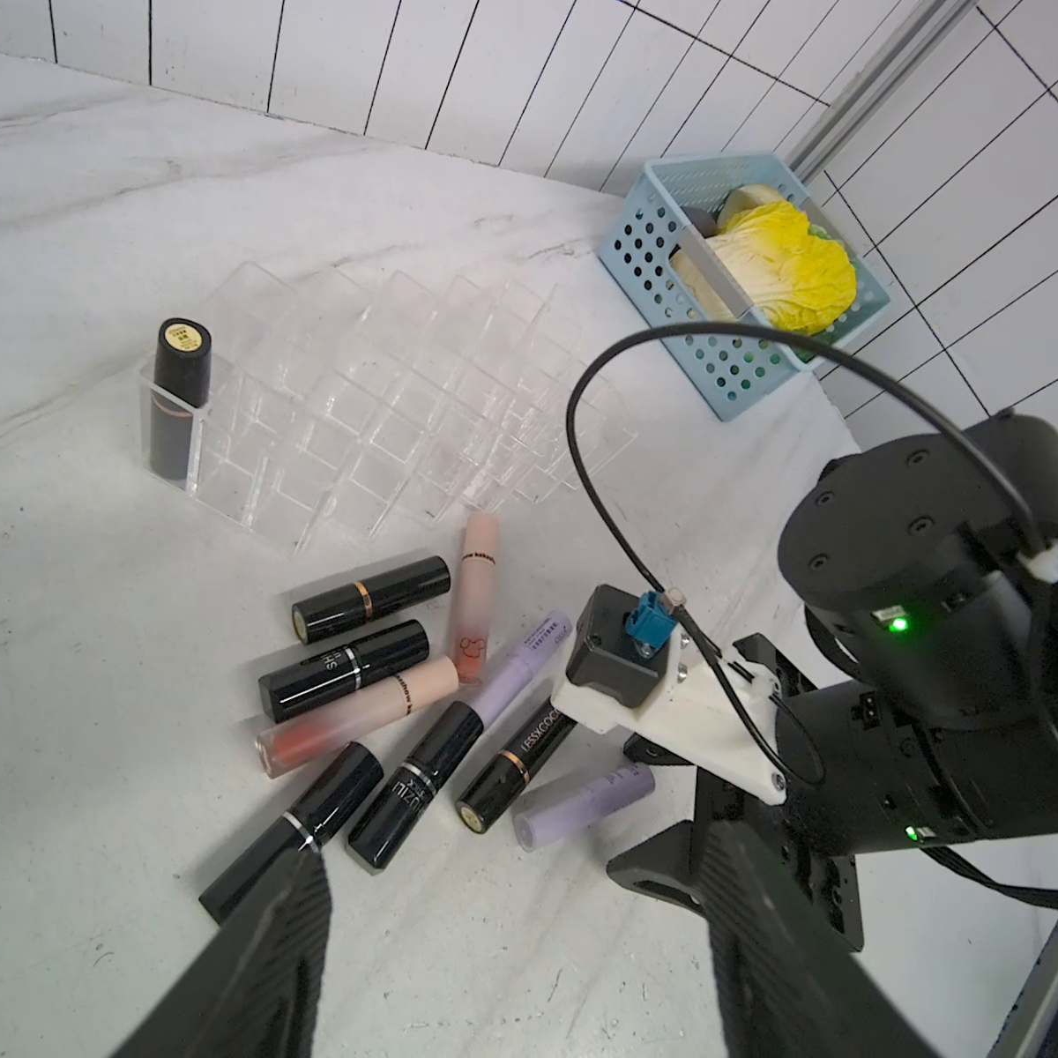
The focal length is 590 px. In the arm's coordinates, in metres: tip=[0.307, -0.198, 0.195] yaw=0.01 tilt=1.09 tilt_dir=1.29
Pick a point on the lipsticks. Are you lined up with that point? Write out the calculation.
Lipsticks: at (346, 671)
Going straight down, the gripper lands at: (266, 897)
Gap right in the image ≈ 0.016 m
Gap up in the image ≈ 0.081 m
Image right, in the arm's axes = (cos(yaw), sin(yaw)) = (cos(0.01), sin(0.01)) = (1.000, 0.010)
Image up, in the arm's axes = (-sin(yaw), cos(yaw)) = (-0.010, 1.000)
Move = gap right · image right + gap up · image up = 0.016 · (1.000, 0.010) + 0.081 · (-0.010, 1.000) = (0.015, 0.081) m
New position = tip + move = (0.307, -0.198) + (0.015, 0.081) = (0.322, -0.117) m
Length of the move = √(0.015² + 0.081²) = 0.082 m
Lined up (within 0.02 m)? 0.082 ≥ 0.02, so no
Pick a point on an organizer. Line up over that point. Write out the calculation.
Organizer: at (394, 412)
Going straight down, the gripper lands at: (266, 897)
Gap right in the image ≈ 0.029 m
Gap up in the image ≈ 0.235 m
Image right, in the arm's axes = (cos(yaw), sin(yaw)) = (cos(0.01), sin(0.01)) = (1.000, 0.010)
Image up, in the arm's axes = (-sin(yaw), cos(yaw)) = (-0.010, 1.000)
Move = gap right · image right + gap up · image up = 0.029 · (1.000, 0.010) + 0.235 · (-0.010, 1.000) = (0.027, 0.235) m
New position = tip + move = (0.307, -0.198) + (0.027, 0.235) = (0.334, 0.037) m
Length of the move = √(0.027² + 0.235²) = 0.237 m
Lined up before the move (within 0.02 m)? 0.237 ≥ 0.02, so no
